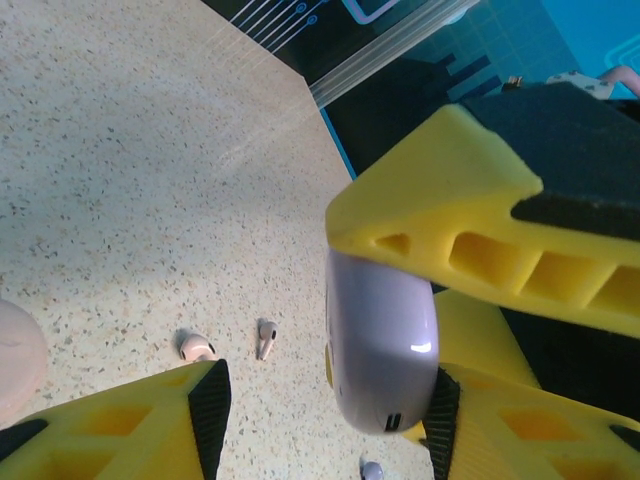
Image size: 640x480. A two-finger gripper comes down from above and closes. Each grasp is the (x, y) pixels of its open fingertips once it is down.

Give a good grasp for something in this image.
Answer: [[250, 332], [276, 350]]

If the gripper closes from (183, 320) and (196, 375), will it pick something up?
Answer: Yes

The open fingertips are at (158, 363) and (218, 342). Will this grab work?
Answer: Yes

